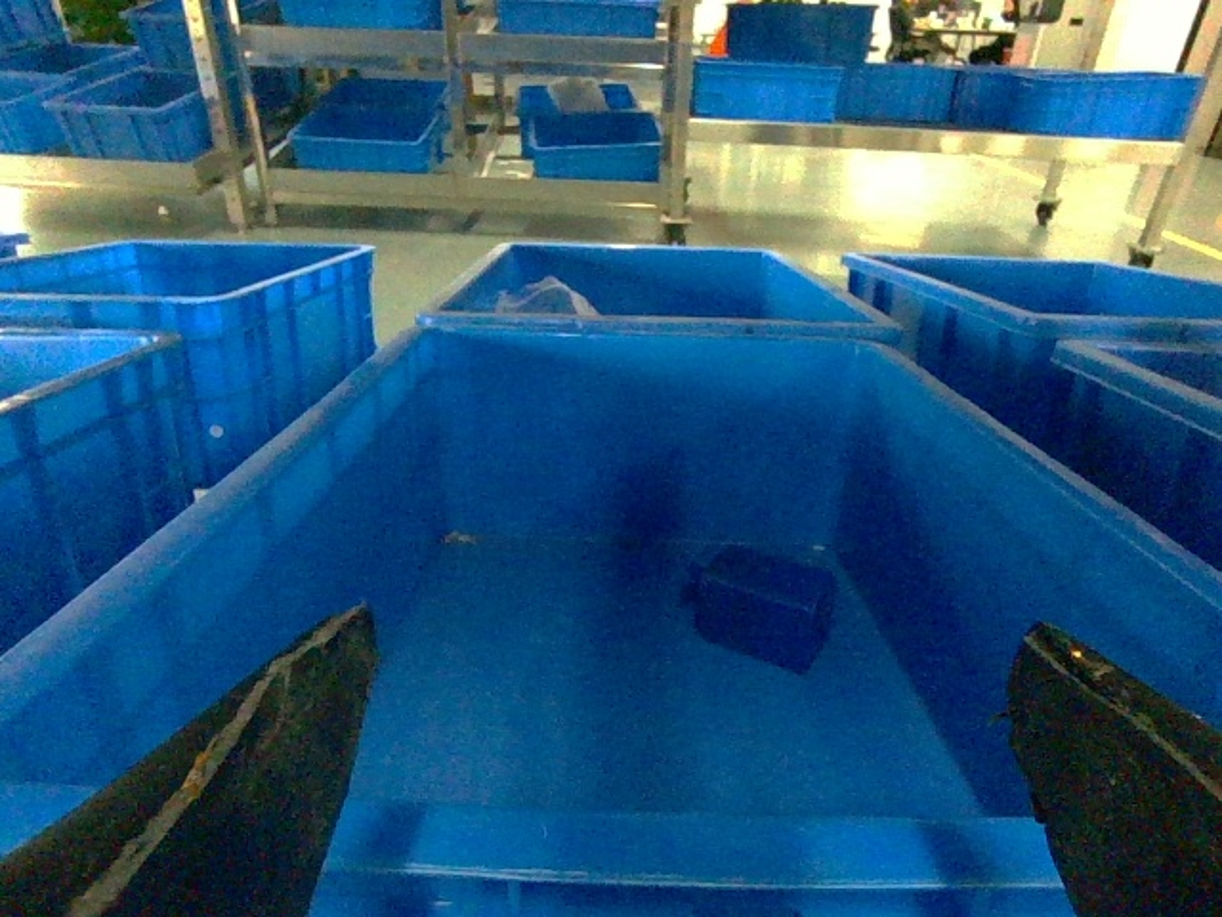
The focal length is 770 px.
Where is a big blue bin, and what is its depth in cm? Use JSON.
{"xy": [766, 300], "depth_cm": 93.8}
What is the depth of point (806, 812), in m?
0.355
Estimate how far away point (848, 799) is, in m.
0.361
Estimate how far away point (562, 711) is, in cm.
41.2
